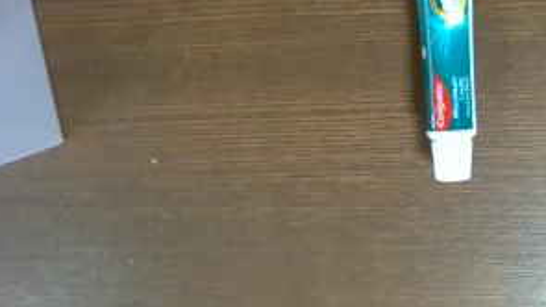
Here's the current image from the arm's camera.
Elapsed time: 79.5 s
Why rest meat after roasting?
Resting helps the meat keep its juices when it is cut.
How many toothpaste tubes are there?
There is one toothpaste tube.
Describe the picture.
A Colgate toothpaste tube with a white cap lies on a brown wood-grain surface, with part of a plain grey object at the left edge.
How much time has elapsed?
79.5 seconds have elapsed.
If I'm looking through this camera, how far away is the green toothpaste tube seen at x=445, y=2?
It's 23.8 centimetres away.
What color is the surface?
The surface is brown.
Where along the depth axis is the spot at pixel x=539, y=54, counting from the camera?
Depth: 25.1 centimetres.
